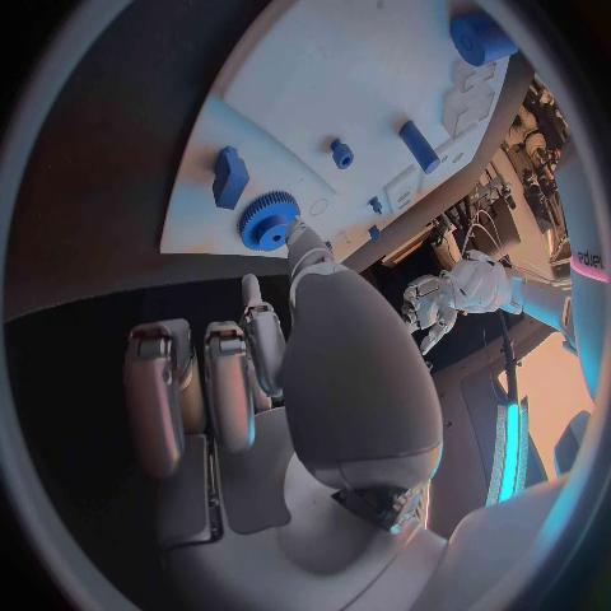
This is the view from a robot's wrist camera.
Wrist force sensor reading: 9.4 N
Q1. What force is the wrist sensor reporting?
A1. 9.4 N

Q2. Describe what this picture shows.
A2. A robot hand reaches toward a blue gear on a white board holding several other blue parts, with another robotic hand visible to the right.

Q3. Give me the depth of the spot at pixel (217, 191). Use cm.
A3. 8.3 centimeters.

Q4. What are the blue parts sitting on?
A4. A white board

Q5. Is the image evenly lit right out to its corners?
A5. No, the corners are dark

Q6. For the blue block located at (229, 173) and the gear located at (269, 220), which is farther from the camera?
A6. The gear.

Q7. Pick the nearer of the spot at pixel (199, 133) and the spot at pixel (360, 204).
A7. The spot at pixel (199, 133).

